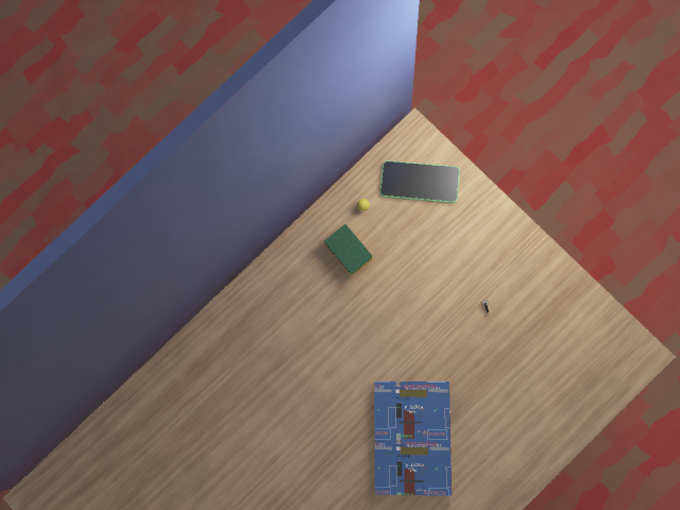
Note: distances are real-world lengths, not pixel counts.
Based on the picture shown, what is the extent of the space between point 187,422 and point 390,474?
405mm

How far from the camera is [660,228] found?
1.94 m

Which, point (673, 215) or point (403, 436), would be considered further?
point (673, 215)

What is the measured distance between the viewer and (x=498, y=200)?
136.2cm

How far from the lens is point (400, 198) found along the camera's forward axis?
137.2cm

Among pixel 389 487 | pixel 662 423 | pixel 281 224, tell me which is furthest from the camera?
pixel 662 423

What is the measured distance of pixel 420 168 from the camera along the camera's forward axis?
54.17 inches

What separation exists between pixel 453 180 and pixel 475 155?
0.69 meters

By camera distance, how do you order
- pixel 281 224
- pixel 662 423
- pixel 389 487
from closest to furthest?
pixel 389 487
pixel 281 224
pixel 662 423

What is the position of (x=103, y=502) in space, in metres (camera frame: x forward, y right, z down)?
(1.332, -0.458, 0.479)

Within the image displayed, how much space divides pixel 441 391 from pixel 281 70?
0.70 m

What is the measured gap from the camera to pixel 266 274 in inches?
54.16

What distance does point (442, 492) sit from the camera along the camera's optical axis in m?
1.27

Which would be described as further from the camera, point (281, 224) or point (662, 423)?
point (662, 423)

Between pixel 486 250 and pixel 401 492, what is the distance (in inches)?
19.20

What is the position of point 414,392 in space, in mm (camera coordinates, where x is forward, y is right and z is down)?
(1299, 142, 260)

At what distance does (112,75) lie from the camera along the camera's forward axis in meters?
2.14

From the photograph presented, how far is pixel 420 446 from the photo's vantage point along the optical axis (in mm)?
1284

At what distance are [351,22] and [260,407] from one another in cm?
75.9

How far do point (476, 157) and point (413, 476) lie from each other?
1047mm

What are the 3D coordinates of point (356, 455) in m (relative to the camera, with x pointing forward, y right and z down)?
(1.309, 0.031, 0.381)

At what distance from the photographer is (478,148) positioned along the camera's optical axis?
2.02 metres
